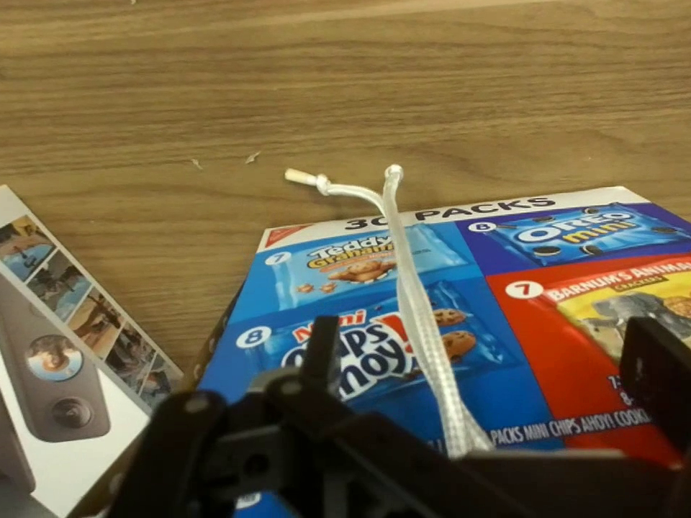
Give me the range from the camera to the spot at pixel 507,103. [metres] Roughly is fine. Roughly 0.31 metres from the viewpoint.
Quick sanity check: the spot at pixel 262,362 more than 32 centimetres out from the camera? no
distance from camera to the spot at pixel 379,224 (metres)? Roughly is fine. The camera is 0.32 metres from the spot at pixel 379,224.
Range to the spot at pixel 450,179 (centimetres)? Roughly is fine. Maybe 33 centimetres.
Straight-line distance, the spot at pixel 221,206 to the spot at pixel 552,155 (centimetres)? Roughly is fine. They're about 21 centimetres apart.
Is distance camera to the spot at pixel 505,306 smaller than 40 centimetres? yes
